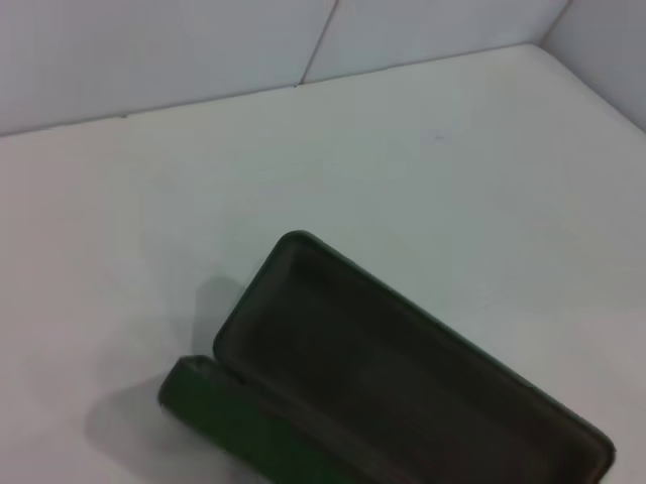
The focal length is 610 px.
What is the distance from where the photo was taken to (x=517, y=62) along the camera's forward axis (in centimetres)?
61.2

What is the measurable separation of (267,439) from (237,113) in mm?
213

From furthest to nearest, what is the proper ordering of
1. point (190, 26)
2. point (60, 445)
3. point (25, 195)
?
point (190, 26) → point (25, 195) → point (60, 445)

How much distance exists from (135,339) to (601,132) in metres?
0.496

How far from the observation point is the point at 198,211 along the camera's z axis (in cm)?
31.0

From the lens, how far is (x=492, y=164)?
0.460 meters

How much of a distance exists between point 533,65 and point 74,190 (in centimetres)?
49.8

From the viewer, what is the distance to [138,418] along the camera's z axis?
0.758 ft

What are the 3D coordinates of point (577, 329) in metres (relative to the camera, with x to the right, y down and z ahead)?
(0.158, 0.051, 0.374)

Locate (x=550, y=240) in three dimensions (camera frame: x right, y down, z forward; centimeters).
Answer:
(16.1, -0.3, 42.6)

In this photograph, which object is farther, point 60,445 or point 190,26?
point 190,26

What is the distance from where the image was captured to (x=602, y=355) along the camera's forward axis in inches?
14.46

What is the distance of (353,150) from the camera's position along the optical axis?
399mm

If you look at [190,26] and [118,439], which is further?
[190,26]

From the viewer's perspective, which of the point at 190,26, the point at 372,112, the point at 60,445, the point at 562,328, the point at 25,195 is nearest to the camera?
the point at 60,445

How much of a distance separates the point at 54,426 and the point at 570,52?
2.047ft

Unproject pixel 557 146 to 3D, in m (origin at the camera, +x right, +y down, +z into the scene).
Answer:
(0.205, -0.084, 0.526)

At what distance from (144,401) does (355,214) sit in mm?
170

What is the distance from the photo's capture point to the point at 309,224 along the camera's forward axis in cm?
33.7

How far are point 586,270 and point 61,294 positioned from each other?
0.333 m

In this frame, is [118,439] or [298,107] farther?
[298,107]

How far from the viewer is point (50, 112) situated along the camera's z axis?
0.967 feet

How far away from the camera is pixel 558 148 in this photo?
524 millimetres
